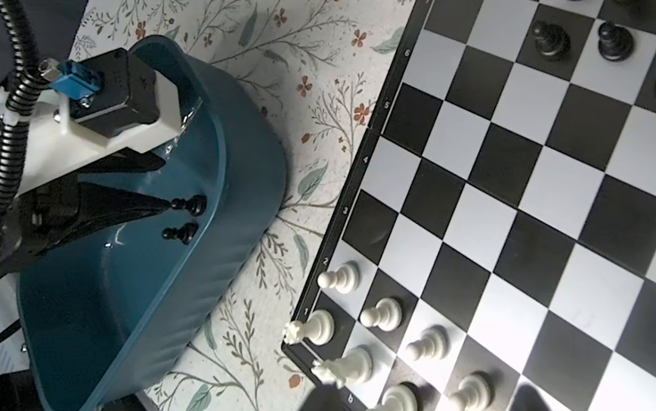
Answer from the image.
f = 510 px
Checking point [338, 371] against point [521, 203], the one with less depth is point [521, 203].
Straight-line distance, point [338, 371] to point [334, 179]: 11.4 cm.
From where the picture was taken, point [47, 32] is about 64.5 cm away.
The 3D distance between point [478, 205] and point [589, 152] comes to 6.2 cm.
Of point [478, 205] and point [334, 179], the more distant from the viewpoint is point [334, 179].
